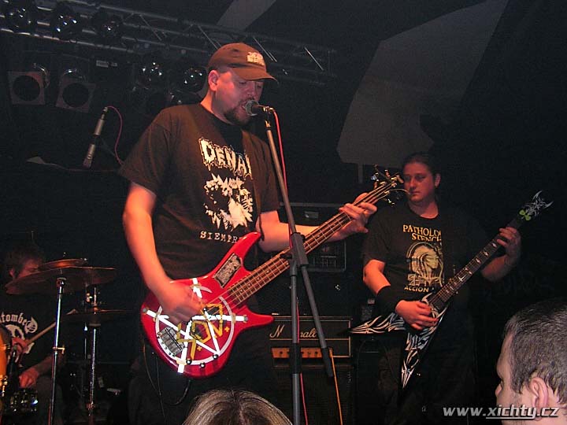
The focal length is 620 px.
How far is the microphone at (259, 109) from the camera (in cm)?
195.0
